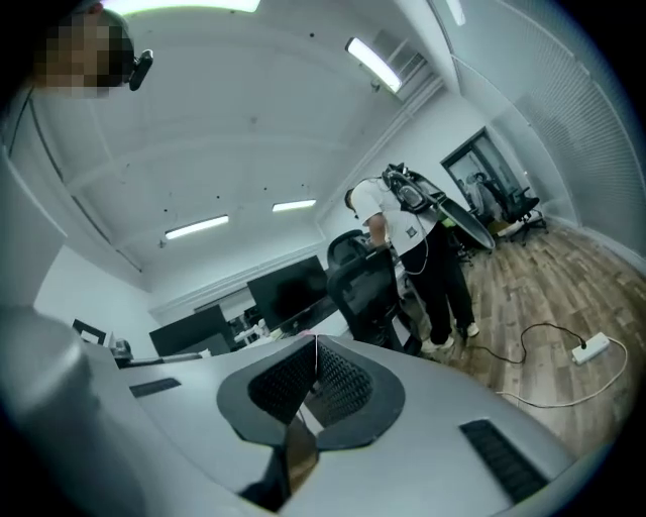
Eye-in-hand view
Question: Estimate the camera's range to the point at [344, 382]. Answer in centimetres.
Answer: Around 7.3 centimetres.

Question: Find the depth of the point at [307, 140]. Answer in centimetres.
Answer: I'd estimate 254.9 centimetres.

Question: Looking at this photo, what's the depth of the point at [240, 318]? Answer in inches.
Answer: Around 135.1 inches.

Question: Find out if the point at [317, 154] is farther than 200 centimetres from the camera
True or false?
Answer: true

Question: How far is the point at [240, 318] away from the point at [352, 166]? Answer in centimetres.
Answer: Roughly 473.8 centimetres.

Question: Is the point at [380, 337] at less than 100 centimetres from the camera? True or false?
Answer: true

